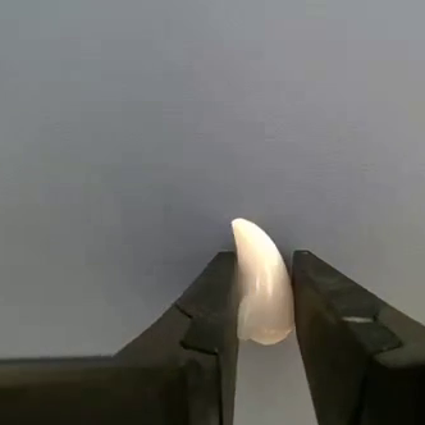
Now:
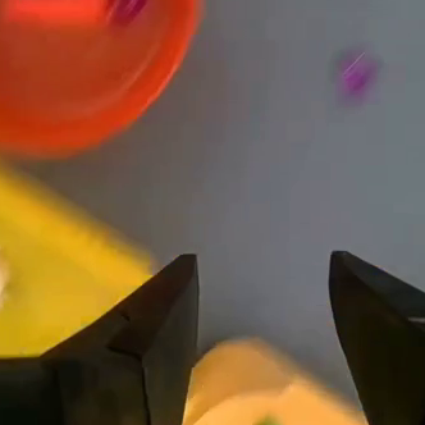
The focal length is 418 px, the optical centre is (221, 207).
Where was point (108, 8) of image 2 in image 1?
out of view
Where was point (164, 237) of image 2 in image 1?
out of view
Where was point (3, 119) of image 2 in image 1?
out of view
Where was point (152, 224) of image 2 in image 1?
out of view
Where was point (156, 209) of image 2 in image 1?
out of view
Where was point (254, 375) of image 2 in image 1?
out of view
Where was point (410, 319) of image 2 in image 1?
on the gripper
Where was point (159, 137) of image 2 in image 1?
out of view
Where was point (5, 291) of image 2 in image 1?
out of view
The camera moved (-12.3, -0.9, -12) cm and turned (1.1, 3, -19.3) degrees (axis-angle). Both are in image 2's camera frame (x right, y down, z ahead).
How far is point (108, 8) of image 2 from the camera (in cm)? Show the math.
Same point in image 1: out of view, so can't triangulate
Depth by eye ≈ 17.8 cm
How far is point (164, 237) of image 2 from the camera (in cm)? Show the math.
Same point in image 1: out of view, so can't triangulate
Depth by eye ≈ 20.7 cm
